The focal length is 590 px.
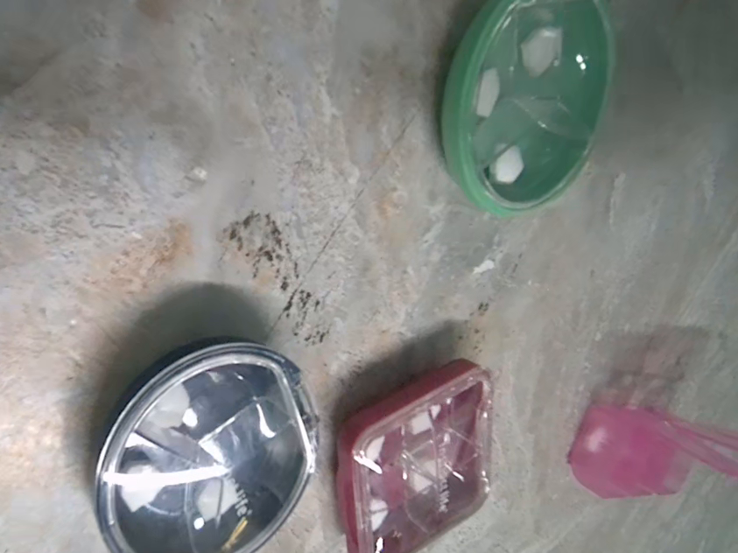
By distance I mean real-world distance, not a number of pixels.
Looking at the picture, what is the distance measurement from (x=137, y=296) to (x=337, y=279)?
0.239ft

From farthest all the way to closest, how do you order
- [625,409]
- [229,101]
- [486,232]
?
[625,409] > [486,232] > [229,101]

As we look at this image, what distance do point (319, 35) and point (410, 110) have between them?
0.04 meters

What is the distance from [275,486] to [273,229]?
0.08 meters

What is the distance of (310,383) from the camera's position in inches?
8.38

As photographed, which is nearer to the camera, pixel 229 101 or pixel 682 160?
pixel 229 101

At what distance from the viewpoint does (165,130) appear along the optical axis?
0.492ft

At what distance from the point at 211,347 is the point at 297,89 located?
0.08m

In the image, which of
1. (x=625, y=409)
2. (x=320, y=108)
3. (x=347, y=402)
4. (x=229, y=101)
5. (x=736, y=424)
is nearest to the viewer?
(x=229, y=101)

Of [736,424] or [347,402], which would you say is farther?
[736,424]

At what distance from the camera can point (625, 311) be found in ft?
1.11

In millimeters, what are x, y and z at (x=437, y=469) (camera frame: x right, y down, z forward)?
(23, 69, 238)

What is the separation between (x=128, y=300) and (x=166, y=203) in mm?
28

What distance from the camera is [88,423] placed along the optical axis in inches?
6.16

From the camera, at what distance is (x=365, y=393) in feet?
0.77

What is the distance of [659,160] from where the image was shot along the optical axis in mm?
316

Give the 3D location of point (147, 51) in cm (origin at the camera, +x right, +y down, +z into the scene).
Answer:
(-5.6, -5.4, 14.2)

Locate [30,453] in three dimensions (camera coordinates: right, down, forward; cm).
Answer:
(-9.4, 4.7, 14.6)

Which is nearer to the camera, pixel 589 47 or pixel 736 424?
pixel 589 47

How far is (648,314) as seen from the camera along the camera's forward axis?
0.35 m

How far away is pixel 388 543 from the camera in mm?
234

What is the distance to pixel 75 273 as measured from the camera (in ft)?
0.47

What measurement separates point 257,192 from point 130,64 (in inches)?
2.02
